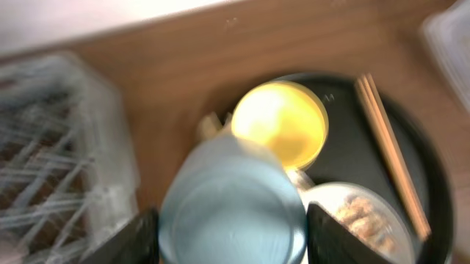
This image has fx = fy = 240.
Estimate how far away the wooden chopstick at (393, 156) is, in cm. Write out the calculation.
Real span ≈ 24.6 cm
Opposite edges: (361, 76), (426, 237)
Span in pixels = √((426 - 361)² + (237 - 76)²) = 174 px
Distance = focal length · real span / span in pixels = 240 · 24.6 / 174 = 33.9 cm
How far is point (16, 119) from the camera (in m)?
0.342
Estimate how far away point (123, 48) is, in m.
0.391
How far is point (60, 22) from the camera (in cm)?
35.2
